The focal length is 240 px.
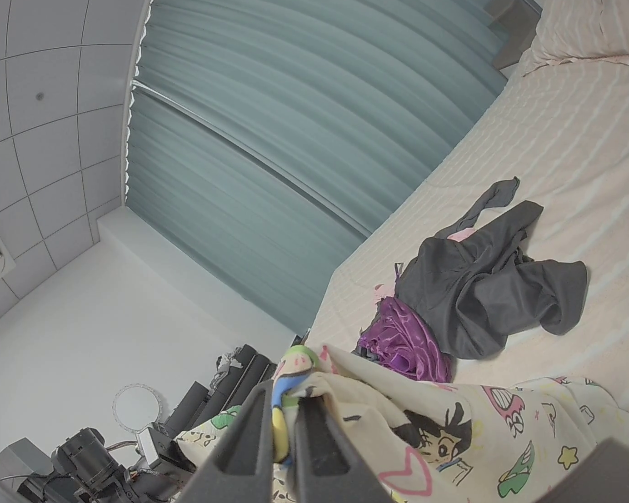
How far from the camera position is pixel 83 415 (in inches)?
48.33

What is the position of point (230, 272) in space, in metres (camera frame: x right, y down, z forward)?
(-0.935, 0.236, 2.504)

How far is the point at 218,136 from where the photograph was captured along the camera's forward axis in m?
1.662

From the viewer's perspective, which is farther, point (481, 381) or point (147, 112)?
point (147, 112)

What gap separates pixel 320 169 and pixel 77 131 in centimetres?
217.3

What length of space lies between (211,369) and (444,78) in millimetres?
3173

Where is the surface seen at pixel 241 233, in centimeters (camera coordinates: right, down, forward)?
(-68.6, -17.1, 214.2)

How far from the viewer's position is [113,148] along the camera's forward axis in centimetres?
183.3

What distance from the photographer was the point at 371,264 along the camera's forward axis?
110.0 cm

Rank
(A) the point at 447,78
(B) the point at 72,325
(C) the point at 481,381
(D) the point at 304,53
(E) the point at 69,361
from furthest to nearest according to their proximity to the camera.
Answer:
(B) the point at 72,325 → (E) the point at 69,361 → (D) the point at 304,53 → (A) the point at 447,78 → (C) the point at 481,381

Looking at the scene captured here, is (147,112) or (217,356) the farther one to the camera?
(217,356)

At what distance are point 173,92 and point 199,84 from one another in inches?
11.60

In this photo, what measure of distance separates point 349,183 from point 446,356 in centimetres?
139.4

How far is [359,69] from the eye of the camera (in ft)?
3.950

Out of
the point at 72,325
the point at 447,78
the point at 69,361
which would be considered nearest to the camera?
the point at 447,78

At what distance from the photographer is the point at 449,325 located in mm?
340

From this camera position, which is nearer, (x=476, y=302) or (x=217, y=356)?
(x=476, y=302)

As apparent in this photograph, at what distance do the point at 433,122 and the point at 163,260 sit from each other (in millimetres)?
2839

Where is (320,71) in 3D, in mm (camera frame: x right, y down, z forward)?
(72, -1107, 1258)

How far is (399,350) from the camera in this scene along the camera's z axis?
0.425 metres

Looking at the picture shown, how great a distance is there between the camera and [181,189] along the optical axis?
2062 millimetres

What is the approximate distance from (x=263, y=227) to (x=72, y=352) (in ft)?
7.872

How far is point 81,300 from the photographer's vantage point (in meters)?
1.828
